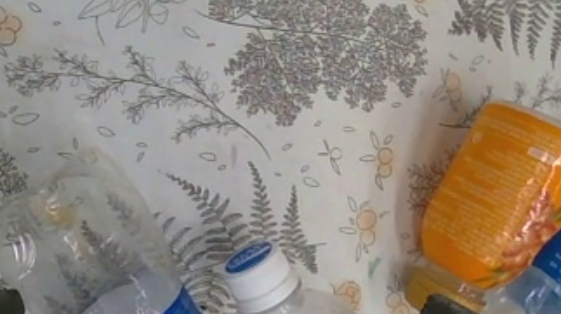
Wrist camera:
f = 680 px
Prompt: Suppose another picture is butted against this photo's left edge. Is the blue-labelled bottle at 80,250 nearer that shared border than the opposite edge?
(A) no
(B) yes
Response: (B)

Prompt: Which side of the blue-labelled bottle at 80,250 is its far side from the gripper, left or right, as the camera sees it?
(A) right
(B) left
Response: (B)

